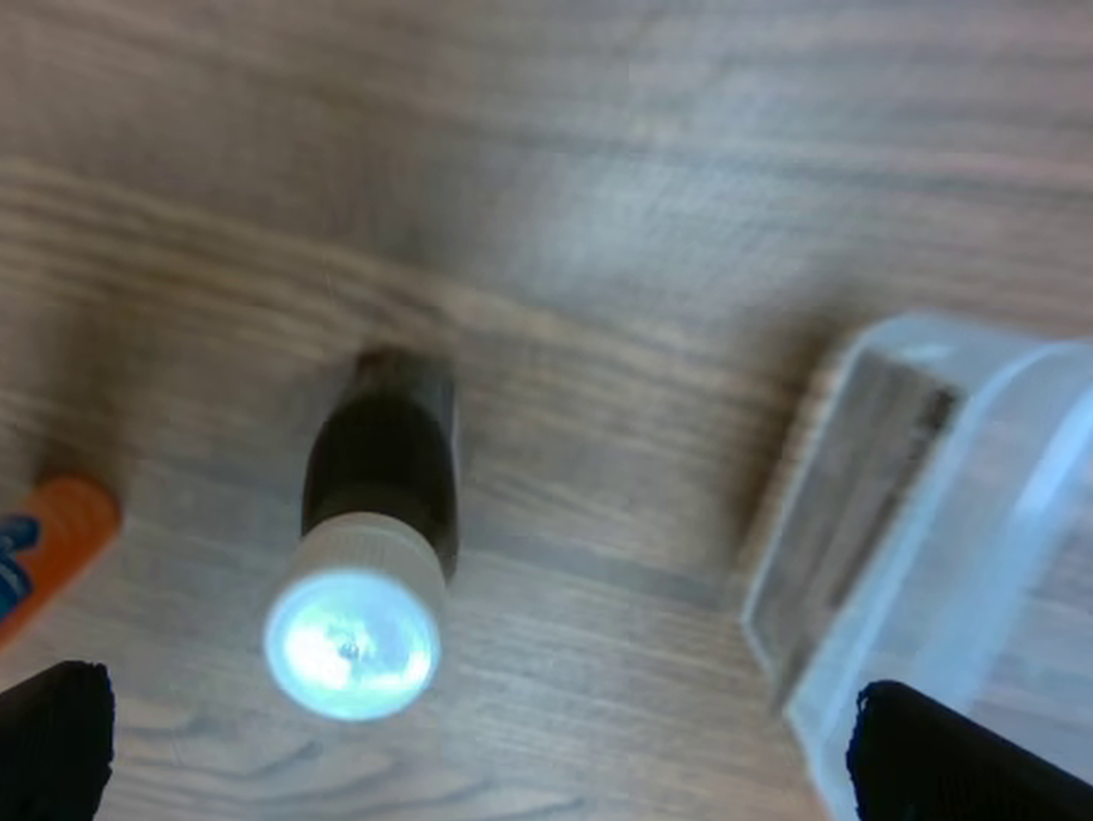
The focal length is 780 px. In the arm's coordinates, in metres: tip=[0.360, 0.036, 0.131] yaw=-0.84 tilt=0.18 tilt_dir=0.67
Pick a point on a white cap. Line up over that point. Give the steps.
White cap: at (350, 630)
Spot straight below the gripper: (472, 418)
Offset right in the picture ~ -0.019 m
Offset up in the picture ~ -0.005 m
Picture right, in the arm's axes = (cos(yaw), sin(yaw)) = (cos(-0.84), sin(-0.84)) = (0.667, -0.745)
Picture up, in the arm's axes = (-sin(yaw), cos(yaw)) = (0.745, 0.667)
Move = offset right * picture right + offset up * picture up = -0.019 * (0.667, -0.745) + (-0.005) * (0.745, 0.667) = (-0.016, 0.011) m
Goal = tip + move = (0.360, 0.036) + (-0.016, 0.011) = (0.344, 0.047) m
Length of the move = sqrt((-0.016)**2 + 0.011**2) = 0.019 m
Lined up before moving (within 0.02 m)? 0.019 < 0.02, so yes
